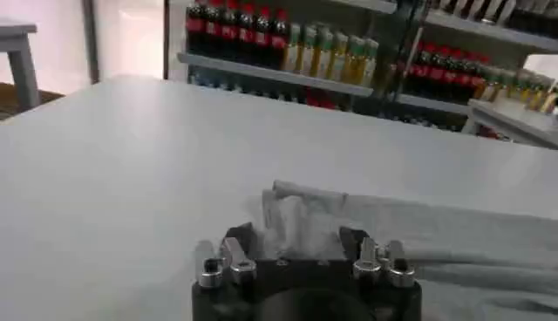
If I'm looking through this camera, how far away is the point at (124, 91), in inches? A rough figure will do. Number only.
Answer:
19
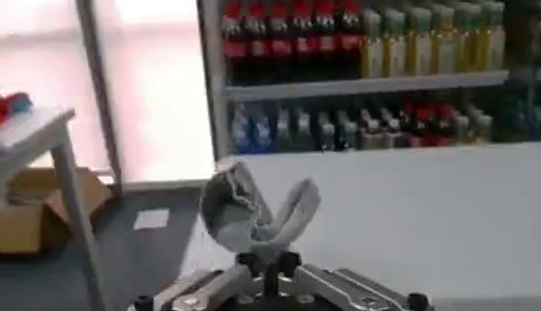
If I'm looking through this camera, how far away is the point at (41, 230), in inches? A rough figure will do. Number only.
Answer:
66
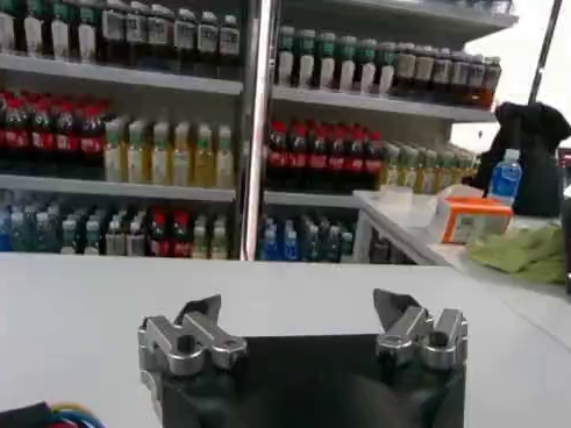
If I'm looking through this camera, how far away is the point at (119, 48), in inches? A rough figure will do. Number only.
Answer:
48
